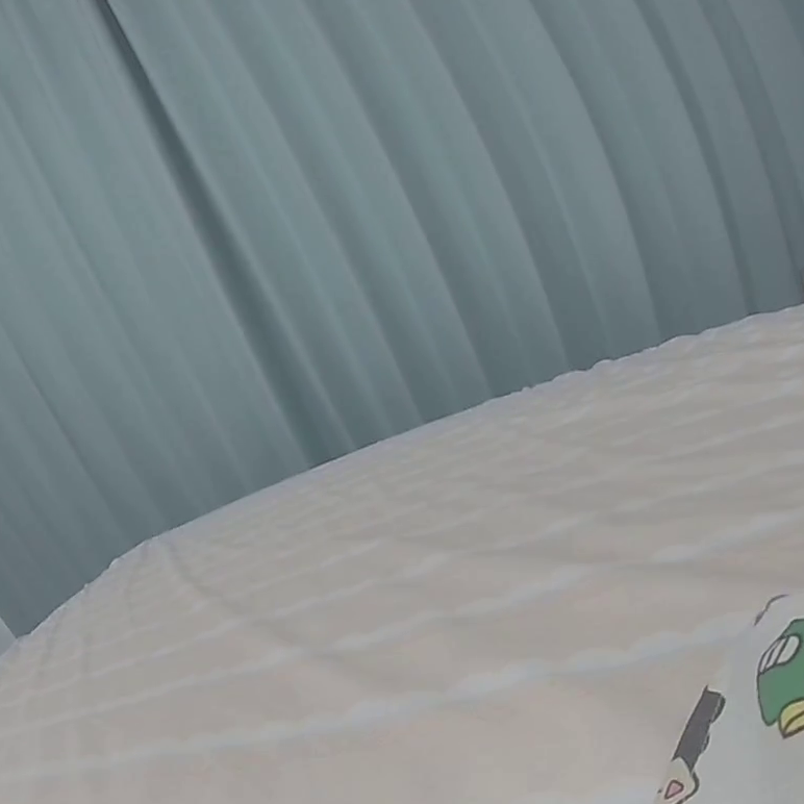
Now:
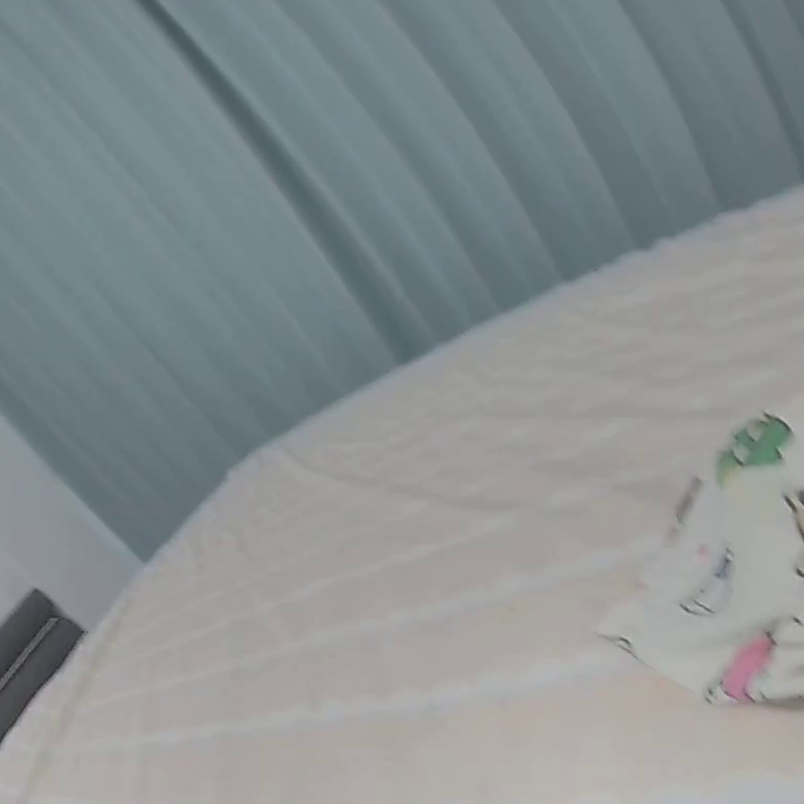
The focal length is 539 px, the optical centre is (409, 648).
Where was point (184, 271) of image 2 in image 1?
[103, 336]
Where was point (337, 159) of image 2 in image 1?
[276, 242]
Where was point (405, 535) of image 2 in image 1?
[258, 699]
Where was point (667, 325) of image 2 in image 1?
[618, 447]
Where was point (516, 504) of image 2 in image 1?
[412, 680]
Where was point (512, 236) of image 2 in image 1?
[444, 345]
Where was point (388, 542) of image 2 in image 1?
[235, 704]
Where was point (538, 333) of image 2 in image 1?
[461, 446]
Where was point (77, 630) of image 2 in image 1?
out of view
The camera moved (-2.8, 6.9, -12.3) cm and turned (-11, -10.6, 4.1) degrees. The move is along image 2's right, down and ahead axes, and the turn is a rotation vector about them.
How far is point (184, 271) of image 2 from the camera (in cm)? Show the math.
Match in image 1: (103, 336)
Lens distortion: too large to triangulate
Estimated depth ≈ 140.8 cm
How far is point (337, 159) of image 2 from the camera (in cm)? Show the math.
Match in image 1: (276, 242)
Lens distortion: too large to triangulate
Estimated depth ≈ 107.5 cm
